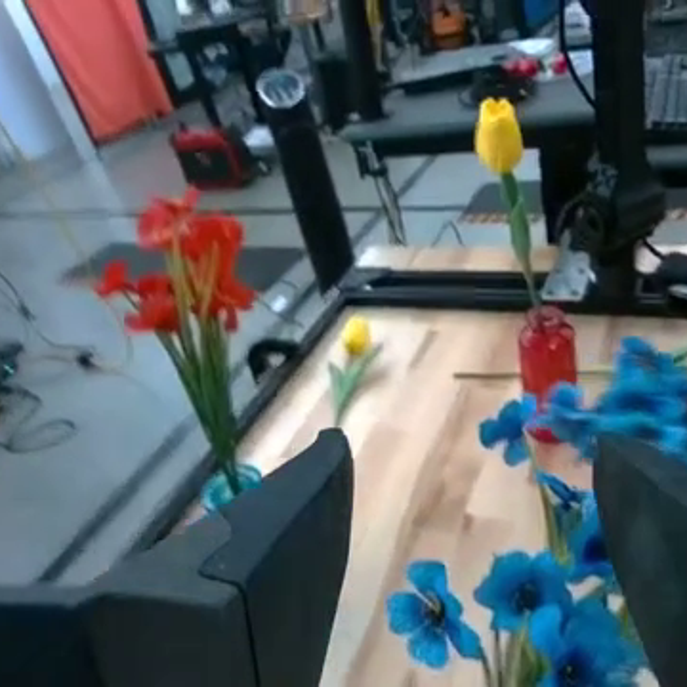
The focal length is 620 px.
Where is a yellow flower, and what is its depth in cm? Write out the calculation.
Pixel: (497, 134)
Edges: (499, 100), (499, 172)
Size in the image = 172 - 100 = 72 px
True size ≈ 4.6 cm
Distance = focal length × true size / size in the image = 620 × 4.6 / 72 = 39.6 cm
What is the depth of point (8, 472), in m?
2.087
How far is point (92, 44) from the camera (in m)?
4.989
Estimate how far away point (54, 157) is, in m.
5.425
